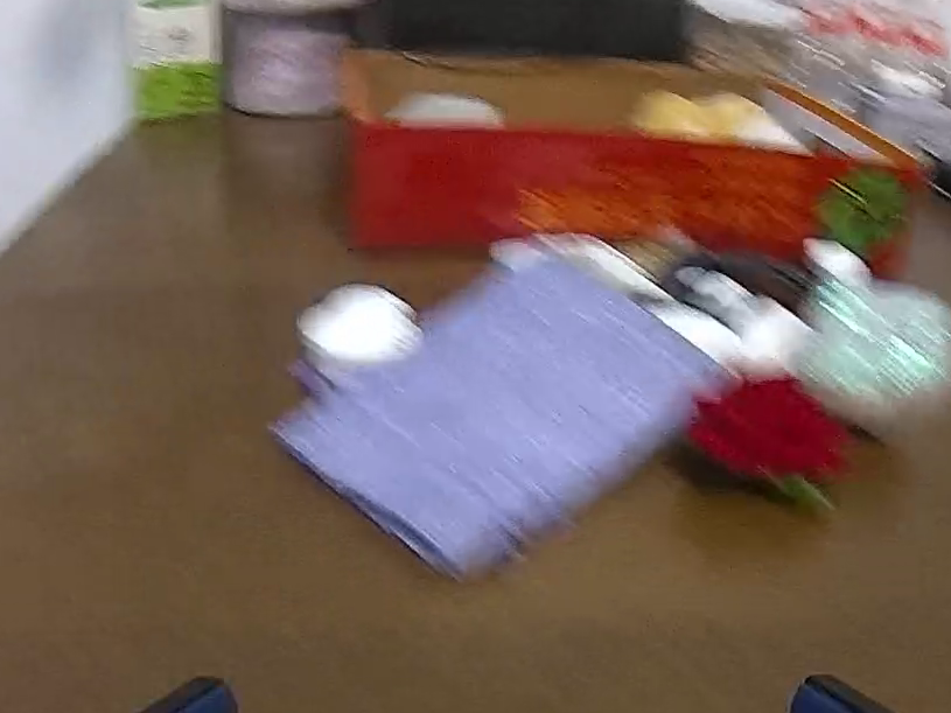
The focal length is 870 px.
Width-wise, the rose comes in at 5.5 cm.
In camera coordinates, the pouch has a depth of 30.2 cm.
